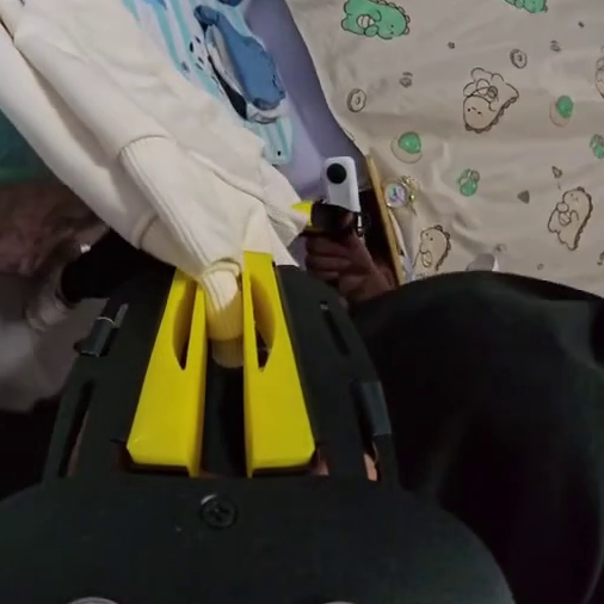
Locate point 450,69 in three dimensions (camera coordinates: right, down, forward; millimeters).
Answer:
(631, -859, 1066)

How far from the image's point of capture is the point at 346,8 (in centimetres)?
99.0

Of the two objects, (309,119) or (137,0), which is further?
(309,119)

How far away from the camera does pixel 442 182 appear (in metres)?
1.234

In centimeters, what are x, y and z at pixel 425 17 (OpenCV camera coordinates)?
(55.2, -106.0, 98.3)

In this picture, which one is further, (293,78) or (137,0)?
(293,78)

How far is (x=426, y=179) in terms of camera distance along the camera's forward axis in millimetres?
1234

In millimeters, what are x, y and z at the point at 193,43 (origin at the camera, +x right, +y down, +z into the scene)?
(-263, -693, 696)

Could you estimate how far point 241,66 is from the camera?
798 mm

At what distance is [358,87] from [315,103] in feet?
0.620

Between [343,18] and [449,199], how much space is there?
819 millimetres

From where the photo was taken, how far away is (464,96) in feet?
3.605

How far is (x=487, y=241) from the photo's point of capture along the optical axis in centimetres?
127.9

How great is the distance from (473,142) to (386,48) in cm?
50.1

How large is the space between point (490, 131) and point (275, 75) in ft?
2.888

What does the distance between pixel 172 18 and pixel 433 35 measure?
1.010m

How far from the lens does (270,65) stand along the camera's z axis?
41.18 inches

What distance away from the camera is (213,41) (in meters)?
0.772

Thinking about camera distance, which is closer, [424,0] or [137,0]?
[137,0]

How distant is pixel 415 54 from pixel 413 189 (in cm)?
53.5

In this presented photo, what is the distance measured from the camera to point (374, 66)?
108.9 cm
